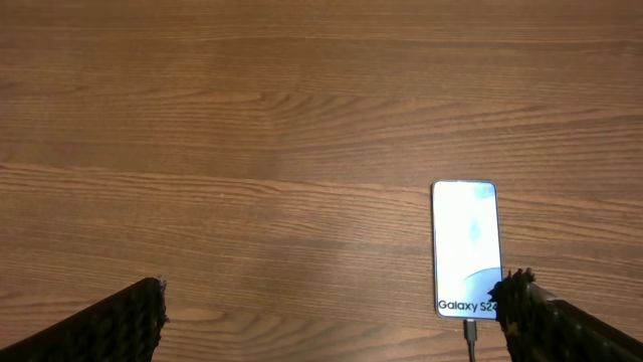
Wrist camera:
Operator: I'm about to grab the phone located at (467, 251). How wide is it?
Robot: roughly 7.7 cm
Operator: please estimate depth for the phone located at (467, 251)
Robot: roughly 37.9 cm
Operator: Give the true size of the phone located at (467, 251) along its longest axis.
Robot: roughly 15.8 cm
